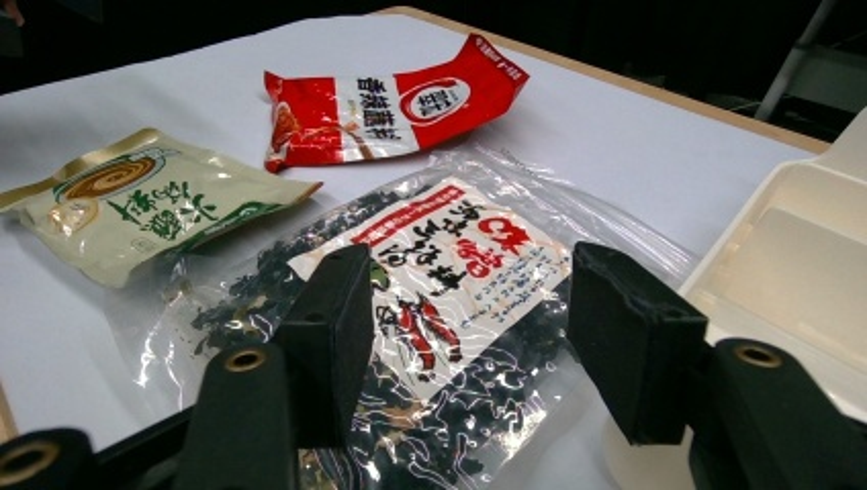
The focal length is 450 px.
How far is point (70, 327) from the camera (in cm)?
22.7
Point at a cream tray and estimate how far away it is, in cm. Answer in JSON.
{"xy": [808, 254], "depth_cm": 20.0}
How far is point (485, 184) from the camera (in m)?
0.280
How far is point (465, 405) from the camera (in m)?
0.177
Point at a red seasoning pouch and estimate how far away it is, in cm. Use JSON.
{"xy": [395, 101], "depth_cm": 40.2}
